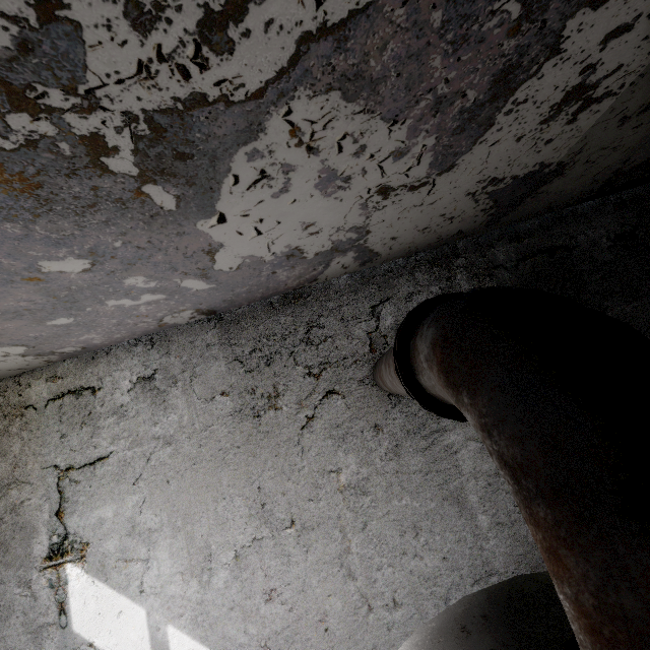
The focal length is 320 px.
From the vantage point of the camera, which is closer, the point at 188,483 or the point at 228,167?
the point at 228,167

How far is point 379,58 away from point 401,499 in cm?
501

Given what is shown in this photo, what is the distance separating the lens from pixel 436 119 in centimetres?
249

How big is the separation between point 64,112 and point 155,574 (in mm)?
5801

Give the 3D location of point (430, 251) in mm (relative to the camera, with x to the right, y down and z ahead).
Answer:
(1725, -1208, 5332)

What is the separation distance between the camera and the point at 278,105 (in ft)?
6.54

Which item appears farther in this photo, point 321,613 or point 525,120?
point 321,613

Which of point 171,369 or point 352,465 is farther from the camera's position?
point 171,369

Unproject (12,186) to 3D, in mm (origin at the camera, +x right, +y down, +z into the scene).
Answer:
(-1937, -860, 2016)

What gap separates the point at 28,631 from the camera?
4.78 metres

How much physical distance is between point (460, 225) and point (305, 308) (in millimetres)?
2645

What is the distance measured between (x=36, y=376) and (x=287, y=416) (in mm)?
4368

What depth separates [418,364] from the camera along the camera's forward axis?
1.68 metres

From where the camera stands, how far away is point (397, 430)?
487 centimetres

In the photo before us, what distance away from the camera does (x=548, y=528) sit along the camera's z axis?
2.68 ft

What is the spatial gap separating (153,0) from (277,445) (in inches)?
190

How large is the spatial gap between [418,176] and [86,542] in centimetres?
681

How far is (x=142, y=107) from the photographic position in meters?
1.77

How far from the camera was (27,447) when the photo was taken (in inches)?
208

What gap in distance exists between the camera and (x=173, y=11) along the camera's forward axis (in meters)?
1.41

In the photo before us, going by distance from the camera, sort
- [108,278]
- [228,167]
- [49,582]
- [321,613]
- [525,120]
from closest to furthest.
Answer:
[228,167], [525,120], [108,278], [321,613], [49,582]

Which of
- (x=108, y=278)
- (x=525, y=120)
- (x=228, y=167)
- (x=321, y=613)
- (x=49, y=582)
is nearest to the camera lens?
(x=228, y=167)

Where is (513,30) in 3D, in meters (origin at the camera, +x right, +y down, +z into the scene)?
(1.13, -1.77, 1.96)
